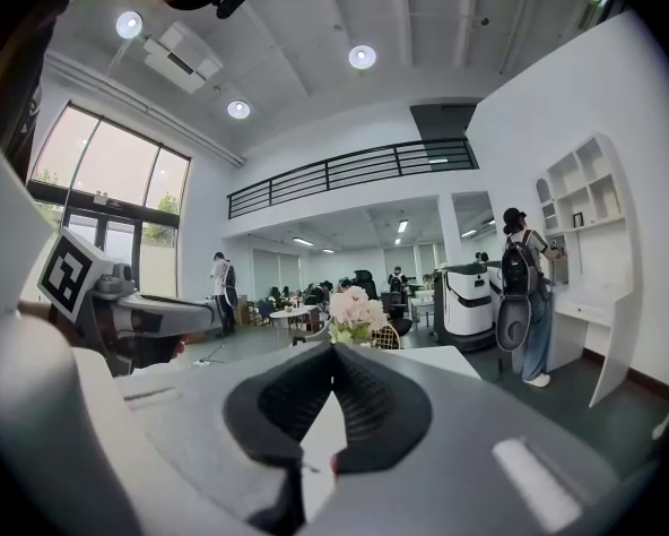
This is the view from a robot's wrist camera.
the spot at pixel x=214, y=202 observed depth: 409 centimeters
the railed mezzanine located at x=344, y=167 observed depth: 348 centimeters
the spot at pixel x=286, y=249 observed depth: 632 centimeters
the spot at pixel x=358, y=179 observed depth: 340 centimeters
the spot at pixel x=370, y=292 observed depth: 225 centimeters
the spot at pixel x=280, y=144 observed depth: 401 centimeters
